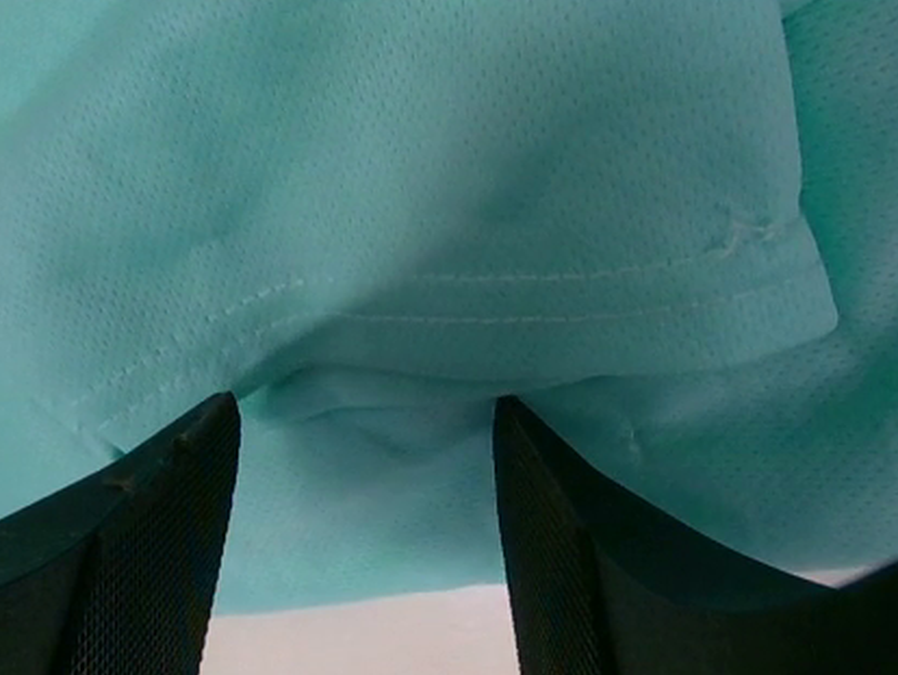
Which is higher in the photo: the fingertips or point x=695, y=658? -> In the photo, the fingertips appear higher than point x=695, y=658.
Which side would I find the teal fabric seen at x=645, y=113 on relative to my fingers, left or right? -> To grasp the teal fabric seen at x=645, y=113, the jaws have to slide right.
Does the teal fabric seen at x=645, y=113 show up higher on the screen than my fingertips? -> Yes.
